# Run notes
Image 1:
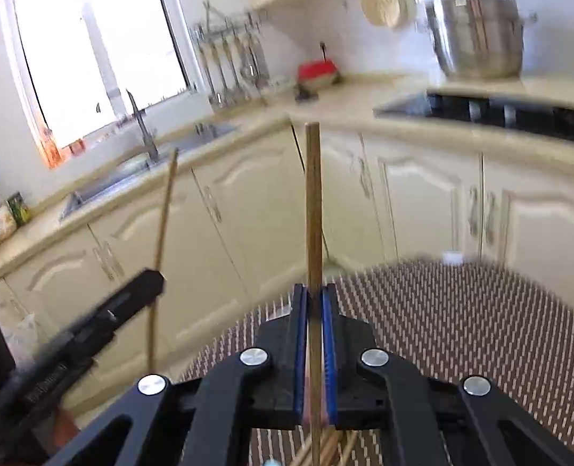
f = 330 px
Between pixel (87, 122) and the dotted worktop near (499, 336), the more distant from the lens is pixel (87, 122).
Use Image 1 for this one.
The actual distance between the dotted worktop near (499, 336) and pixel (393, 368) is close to 29 cm.
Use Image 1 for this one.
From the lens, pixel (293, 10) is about 142 cm away.
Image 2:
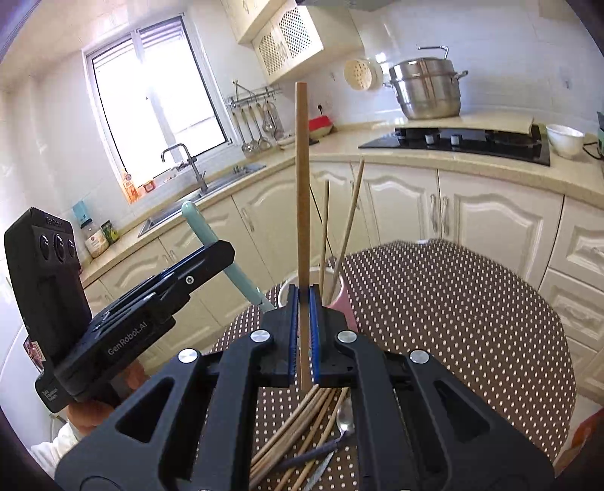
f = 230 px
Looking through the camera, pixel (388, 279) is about 33 cm away.
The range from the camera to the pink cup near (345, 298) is 22 cm.
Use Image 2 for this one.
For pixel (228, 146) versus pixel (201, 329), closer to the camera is pixel (201, 329).
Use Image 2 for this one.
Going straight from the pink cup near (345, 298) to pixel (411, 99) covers 70 cm.
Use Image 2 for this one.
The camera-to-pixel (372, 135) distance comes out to 100 cm.
